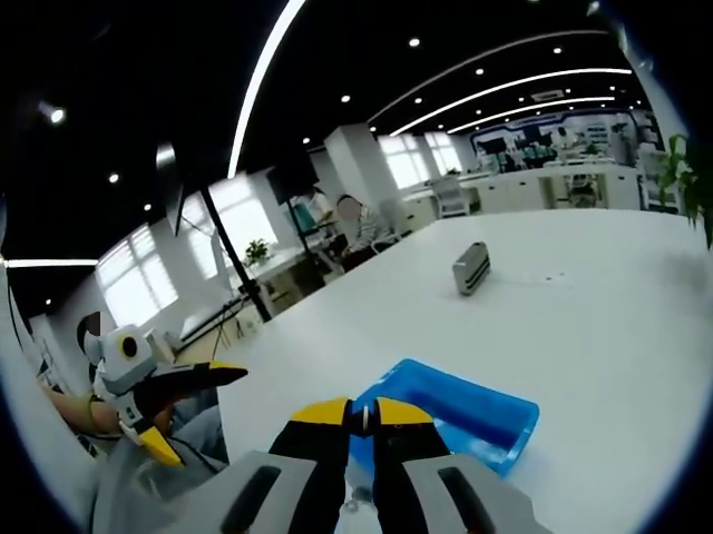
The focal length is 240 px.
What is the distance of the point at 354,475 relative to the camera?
18.6cm

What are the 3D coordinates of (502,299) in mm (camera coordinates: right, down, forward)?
(252, 24, 358)

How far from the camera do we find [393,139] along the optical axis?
4.922m

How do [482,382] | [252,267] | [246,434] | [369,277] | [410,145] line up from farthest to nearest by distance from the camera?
1. [410,145]
2. [252,267]
3. [369,277]
4. [246,434]
5. [482,382]

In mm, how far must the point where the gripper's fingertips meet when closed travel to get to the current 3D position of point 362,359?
255

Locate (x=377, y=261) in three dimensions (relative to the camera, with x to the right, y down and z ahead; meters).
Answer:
(0.066, -0.090, 0.866)

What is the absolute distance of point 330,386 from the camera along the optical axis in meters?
0.340

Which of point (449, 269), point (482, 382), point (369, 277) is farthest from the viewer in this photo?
point (369, 277)

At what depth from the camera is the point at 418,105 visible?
356.2 centimetres

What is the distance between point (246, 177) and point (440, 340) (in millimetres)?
4648

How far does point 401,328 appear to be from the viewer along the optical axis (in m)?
0.414

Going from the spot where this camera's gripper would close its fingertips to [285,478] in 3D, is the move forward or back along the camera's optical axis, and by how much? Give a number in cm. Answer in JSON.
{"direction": "back", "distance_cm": 8.3}

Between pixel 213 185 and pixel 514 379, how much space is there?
15.626ft

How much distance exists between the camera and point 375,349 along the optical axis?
38.6 cm

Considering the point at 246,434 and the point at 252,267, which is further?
the point at 252,267

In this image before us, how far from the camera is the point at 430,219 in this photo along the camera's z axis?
3.098 metres

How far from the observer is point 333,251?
2.554m

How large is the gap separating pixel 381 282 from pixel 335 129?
13.246 ft

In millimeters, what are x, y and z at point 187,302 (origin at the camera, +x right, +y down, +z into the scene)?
(-3068, 283, 3404)

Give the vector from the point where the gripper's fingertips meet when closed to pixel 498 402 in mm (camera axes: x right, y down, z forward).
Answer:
(116, 38, 33)

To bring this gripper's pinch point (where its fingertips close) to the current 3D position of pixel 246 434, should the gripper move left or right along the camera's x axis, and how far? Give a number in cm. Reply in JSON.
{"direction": "left", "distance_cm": 18.0}

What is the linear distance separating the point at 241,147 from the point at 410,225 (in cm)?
288.3

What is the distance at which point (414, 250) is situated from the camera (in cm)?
81.5

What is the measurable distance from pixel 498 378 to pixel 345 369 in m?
0.233

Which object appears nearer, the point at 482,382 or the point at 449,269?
the point at 482,382

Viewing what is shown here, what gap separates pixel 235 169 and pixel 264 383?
434.2 centimetres

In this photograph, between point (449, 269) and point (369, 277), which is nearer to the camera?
point (449, 269)
